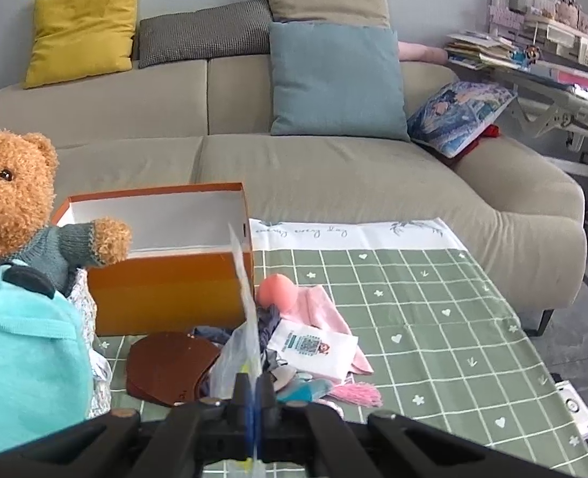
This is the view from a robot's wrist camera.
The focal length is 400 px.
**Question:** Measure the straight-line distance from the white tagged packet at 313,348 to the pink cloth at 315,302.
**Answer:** 9.6 centimeters

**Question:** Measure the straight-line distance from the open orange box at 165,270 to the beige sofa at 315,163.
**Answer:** 62.6 centimeters

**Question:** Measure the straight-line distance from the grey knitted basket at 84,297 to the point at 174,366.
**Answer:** 13.0 centimeters

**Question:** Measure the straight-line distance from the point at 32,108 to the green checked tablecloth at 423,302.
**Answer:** 142.9 centimeters

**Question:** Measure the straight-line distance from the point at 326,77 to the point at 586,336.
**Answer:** 118.6 centimeters

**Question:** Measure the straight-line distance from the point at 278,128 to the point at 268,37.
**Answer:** 38.0 centimeters

